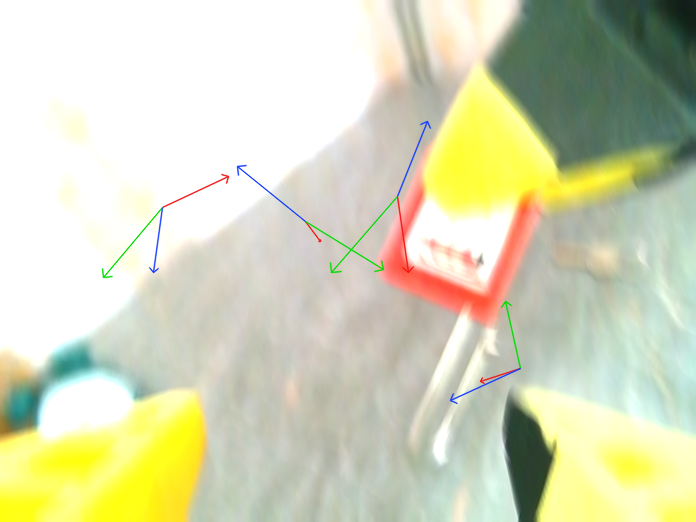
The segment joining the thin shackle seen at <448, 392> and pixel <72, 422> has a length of 34 cm.
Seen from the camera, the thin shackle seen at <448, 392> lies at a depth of 33 cm.
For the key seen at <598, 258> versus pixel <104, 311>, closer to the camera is the key seen at <598, 258>.
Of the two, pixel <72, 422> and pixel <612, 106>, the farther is pixel <72, 422>.
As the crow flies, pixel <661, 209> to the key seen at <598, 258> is 8 cm.
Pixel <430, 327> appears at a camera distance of 38 cm.
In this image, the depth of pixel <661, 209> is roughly 38 cm.
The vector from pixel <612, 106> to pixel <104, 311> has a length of 64 cm.
